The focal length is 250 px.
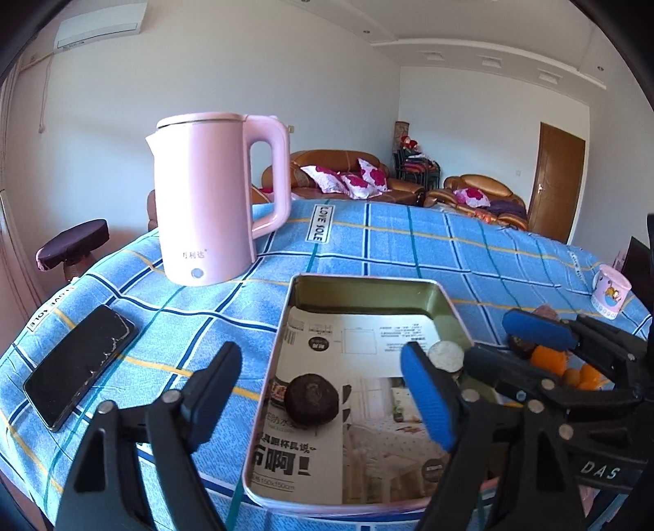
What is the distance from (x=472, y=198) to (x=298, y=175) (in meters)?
2.303

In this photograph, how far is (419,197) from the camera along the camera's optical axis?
10.309 feet

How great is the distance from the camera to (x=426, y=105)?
3.331m

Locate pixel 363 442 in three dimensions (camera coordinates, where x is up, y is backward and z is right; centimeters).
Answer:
(-11.0, -14.0, 3.0)

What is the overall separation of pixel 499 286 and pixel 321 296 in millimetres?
286

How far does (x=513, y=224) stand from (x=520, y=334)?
3.413 metres

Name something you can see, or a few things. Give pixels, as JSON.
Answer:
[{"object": "orange fruit", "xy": [550, 360]}]

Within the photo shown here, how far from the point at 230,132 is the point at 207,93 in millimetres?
2193

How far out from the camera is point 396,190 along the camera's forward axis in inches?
119.41

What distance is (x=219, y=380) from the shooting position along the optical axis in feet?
0.279

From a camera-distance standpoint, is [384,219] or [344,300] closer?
[344,300]

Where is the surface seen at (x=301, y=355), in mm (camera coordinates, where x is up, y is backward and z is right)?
(-65, -206, -15)

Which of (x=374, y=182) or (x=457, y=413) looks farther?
(x=374, y=182)

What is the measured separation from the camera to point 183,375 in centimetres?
16.8

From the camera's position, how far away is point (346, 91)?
2710 millimetres

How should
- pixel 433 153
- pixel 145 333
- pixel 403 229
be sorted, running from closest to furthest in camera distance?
1. pixel 145 333
2. pixel 403 229
3. pixel 433 153

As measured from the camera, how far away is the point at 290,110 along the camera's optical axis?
2.294 meters

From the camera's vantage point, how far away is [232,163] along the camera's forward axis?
0.264 metres
